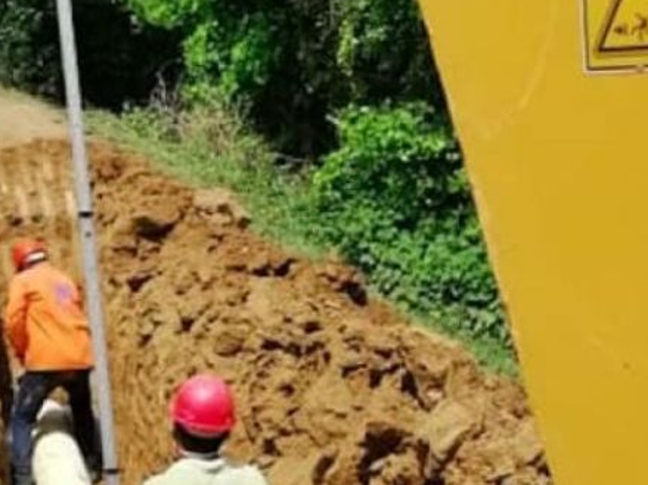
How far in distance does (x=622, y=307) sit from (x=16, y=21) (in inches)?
813

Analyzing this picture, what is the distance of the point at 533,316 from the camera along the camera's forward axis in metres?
2.76

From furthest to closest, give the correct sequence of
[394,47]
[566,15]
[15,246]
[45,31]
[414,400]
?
[45,31], [394,47], [15,246], [414,400], [566,15]

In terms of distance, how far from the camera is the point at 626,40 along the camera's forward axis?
259cm

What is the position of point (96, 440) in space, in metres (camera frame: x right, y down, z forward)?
(-1.23, 1.07, 10.55)

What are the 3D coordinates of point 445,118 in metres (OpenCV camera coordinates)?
(0.95, -0.98, 15.36)

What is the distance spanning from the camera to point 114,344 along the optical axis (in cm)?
1213

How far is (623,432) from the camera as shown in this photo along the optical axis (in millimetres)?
2691

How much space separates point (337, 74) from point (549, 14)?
14.8m

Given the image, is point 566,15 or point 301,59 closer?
point 566,15

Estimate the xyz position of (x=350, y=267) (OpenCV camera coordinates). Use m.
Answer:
(0.18, 0.17, 13.04)

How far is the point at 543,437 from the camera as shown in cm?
280

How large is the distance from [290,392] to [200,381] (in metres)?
4.26

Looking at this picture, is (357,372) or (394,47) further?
(394,47)

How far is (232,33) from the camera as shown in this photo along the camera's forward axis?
18126 mm

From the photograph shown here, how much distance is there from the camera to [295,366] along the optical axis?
10466 mm

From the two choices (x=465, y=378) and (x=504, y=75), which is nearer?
(x=504, y=75)

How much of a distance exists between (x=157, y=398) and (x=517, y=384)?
6.99 feet

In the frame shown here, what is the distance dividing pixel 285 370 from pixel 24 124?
657 centimetres

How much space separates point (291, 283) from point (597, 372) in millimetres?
9253

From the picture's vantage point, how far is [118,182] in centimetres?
1422

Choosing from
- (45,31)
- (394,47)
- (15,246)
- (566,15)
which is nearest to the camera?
(566,15)

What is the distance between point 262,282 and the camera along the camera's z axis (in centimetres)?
1181
